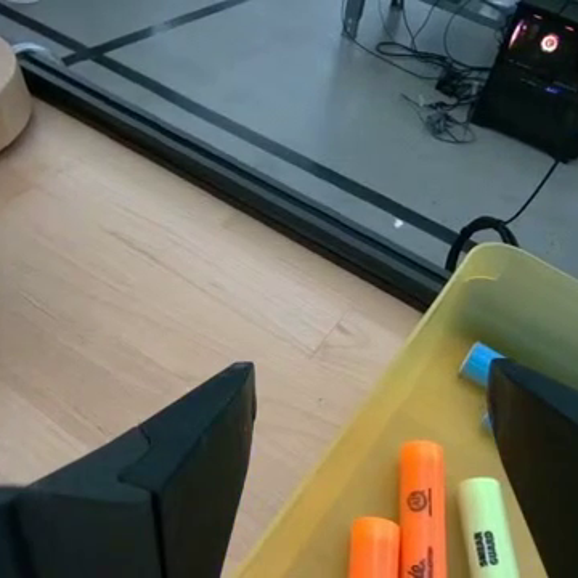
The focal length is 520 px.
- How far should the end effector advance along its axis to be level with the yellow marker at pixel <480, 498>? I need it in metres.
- It's 0.065 metres.
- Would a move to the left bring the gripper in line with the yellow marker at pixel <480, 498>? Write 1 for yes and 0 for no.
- 0
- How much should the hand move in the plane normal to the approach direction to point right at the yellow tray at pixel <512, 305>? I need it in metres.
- The alignment correction needed for the yellow tray at pixel <512, 305> in the gripper's frame is 0.083 metres right and 0.038 metres down.
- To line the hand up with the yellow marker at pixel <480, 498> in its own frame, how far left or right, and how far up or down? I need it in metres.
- The gripper should go 0.053 metres right and 0.091 metres down.
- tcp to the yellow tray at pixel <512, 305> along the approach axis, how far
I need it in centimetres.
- Estimated 13.3 centimetres.
